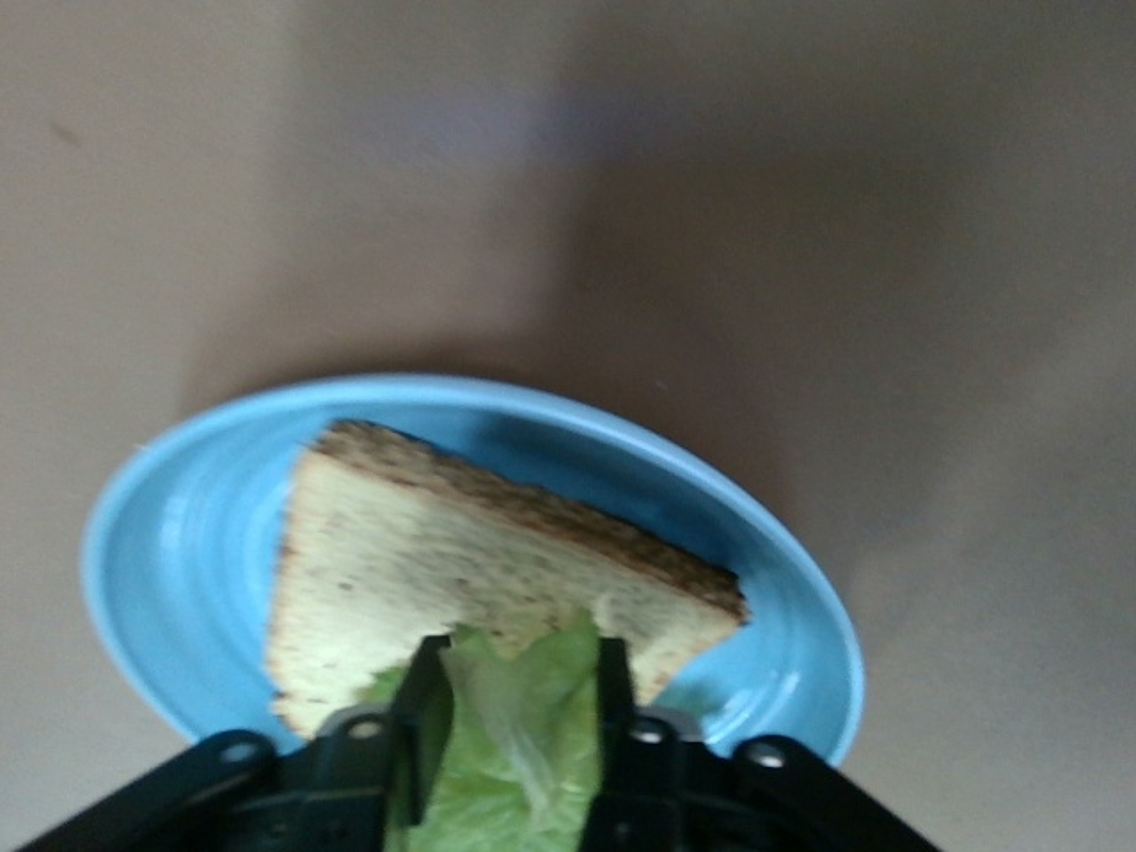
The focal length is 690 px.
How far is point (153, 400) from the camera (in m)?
0.169
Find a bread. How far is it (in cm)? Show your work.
Position in the image: (442, 567)
Endpoints: (275, 584), (669, 545)
Size in the image = sqrt((669 - 275)^2 + (584 - 545)^2) = 396 px
Real size ≈ 9.4 cm
Distance = focal length * real size / size in the image = 690 * 9.4 / 396 = 16.4 cm
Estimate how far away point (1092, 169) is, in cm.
11.2
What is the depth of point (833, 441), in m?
0.149
